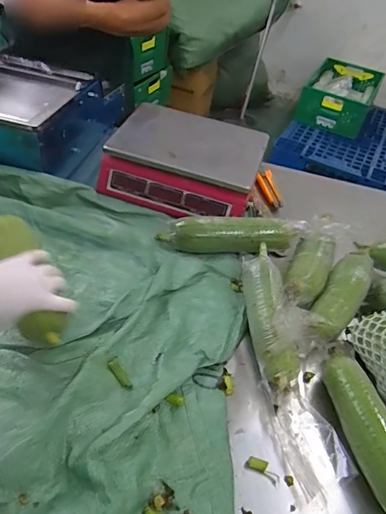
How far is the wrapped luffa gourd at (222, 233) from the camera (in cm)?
76.1
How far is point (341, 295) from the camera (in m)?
0.668
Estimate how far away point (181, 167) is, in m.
0.825
